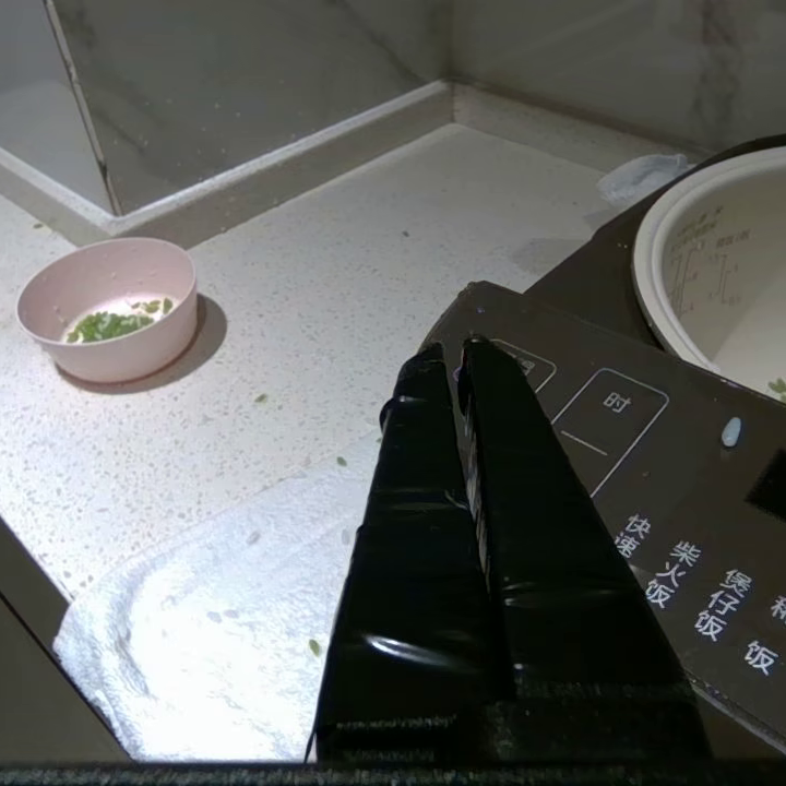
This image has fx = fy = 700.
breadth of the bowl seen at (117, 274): 12.0 cm
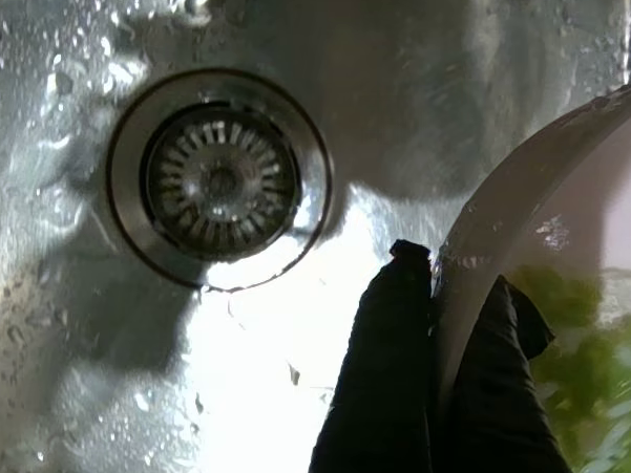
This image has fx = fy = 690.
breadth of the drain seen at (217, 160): 11.5 cm
